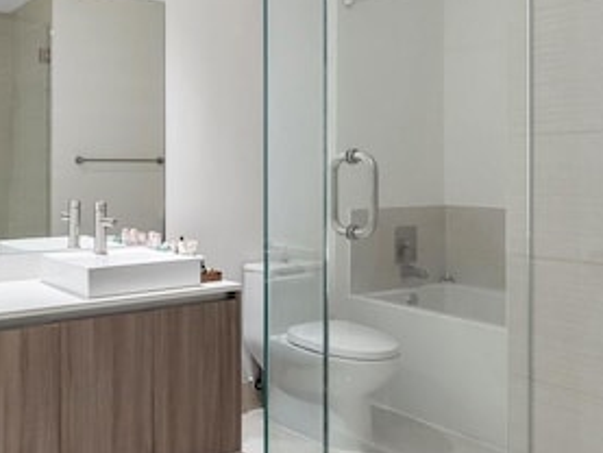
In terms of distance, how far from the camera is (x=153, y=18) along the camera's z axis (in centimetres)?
304

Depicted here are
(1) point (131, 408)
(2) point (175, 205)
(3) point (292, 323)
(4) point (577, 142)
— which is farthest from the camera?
(2) point (175, 205)

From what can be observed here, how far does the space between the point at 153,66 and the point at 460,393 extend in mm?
2035

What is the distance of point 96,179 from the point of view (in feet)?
9.52

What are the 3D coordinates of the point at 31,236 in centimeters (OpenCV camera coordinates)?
(-113, 4, 270)

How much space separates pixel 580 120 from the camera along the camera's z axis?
1.75 m

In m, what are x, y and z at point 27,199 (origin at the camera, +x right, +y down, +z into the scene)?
(-1.15, -0.11, 2.69)

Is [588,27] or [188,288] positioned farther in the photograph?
[188,288]

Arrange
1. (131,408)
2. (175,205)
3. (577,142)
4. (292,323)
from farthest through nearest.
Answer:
(175,205), (131,408), (577,142), (292,323)

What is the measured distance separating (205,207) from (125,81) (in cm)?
75

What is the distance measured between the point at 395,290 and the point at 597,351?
0.52 metres

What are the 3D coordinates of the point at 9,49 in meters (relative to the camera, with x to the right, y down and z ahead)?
(-1.21, -0.74, 2.61)

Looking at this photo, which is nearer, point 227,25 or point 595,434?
point 595,434

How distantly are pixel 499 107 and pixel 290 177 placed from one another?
646mm

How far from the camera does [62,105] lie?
2.79 metres

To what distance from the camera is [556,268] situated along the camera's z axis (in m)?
1.83

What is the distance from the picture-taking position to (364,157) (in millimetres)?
1557

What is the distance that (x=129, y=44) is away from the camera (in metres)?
2.97

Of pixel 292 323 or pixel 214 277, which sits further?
pixel 214 277

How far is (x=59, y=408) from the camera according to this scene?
2273mm

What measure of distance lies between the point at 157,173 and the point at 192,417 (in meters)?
1.11

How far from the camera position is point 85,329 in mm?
2338

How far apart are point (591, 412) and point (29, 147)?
218 cm
